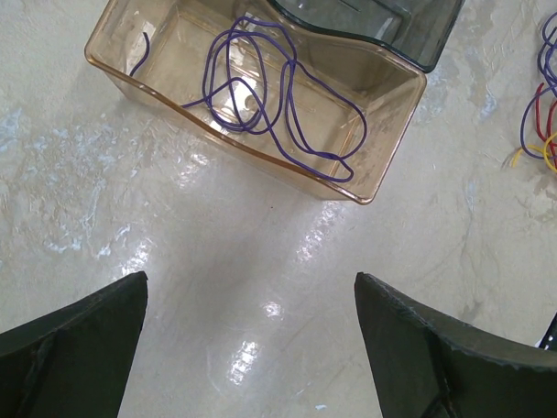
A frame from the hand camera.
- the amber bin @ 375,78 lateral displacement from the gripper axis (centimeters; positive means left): -7.5
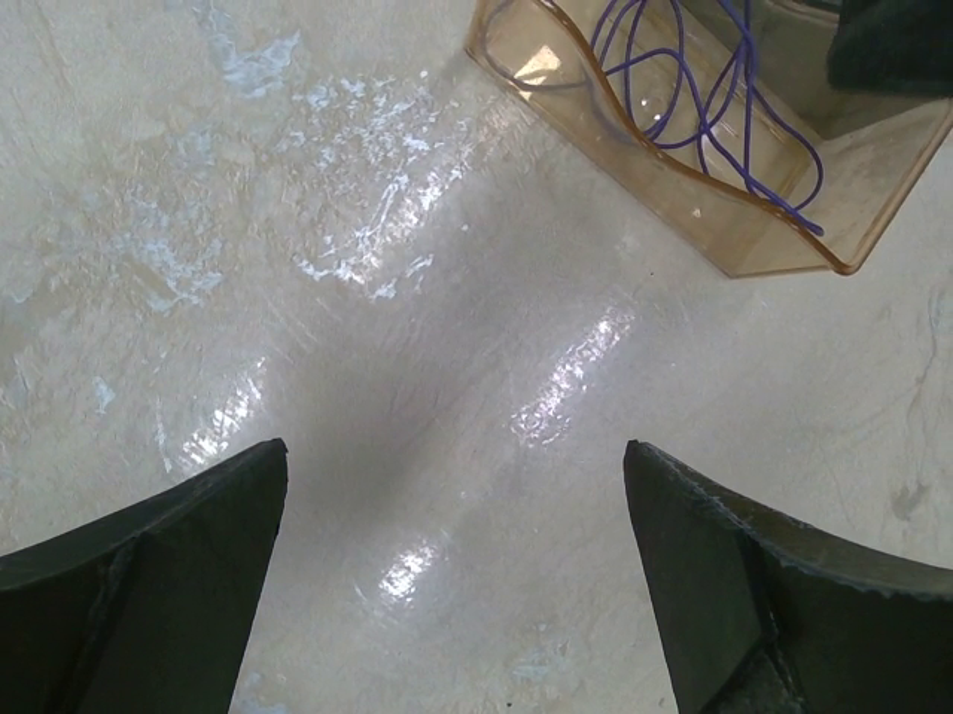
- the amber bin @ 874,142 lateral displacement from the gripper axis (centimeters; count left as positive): -16.5
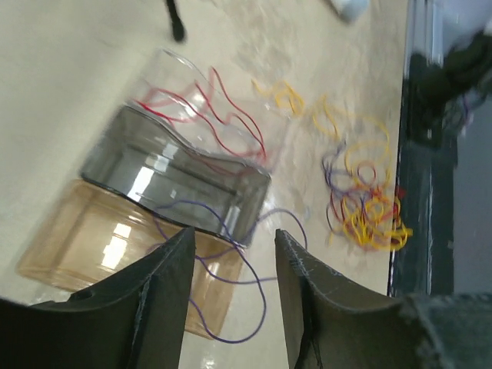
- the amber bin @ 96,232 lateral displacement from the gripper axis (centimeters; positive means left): 14.5
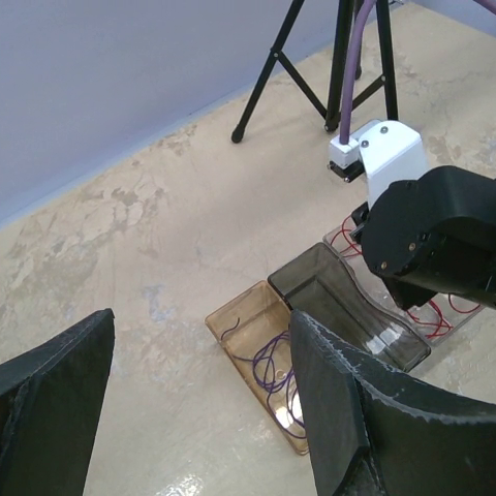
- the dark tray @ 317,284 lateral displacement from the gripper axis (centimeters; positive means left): -12.7
